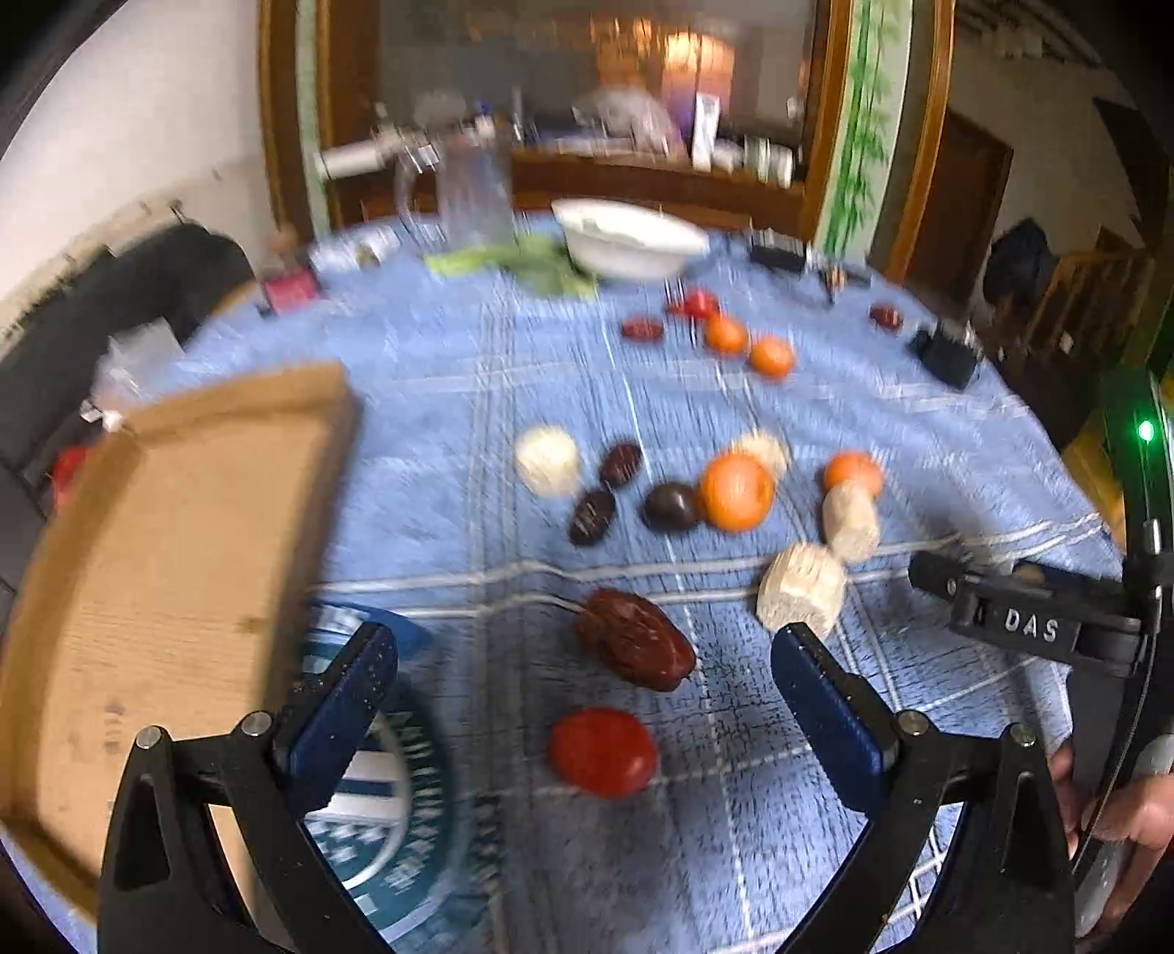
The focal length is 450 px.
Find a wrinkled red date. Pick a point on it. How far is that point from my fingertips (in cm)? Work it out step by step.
Where the fingertips would meet: pixel (583, 612), depth ≈ 13.1 cm
Wrinkled red date: pixel (621, 627), depth ≈ 14.5 cm
Ahead = object depth - fingertip depth = 14.5 - 13.1 = 1.4 cm
Right of the fingertips ≈ 1.3 cm
Down from the fingertips ≈ 0.9 cm
Straight-line distance = √(ahead² + right² + down²) = √(1.4² + 1.3² + 0.9²) = 2.1 cm
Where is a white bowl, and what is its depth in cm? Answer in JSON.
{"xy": [613, 240], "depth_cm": 33.6}
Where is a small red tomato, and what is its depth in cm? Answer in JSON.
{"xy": [601, 750], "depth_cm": 11.4}
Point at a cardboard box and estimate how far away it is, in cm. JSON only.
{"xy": [202, 465], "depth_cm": 20.9}
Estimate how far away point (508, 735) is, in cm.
13.7
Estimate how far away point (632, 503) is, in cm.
21.2
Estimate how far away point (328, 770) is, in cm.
6.5
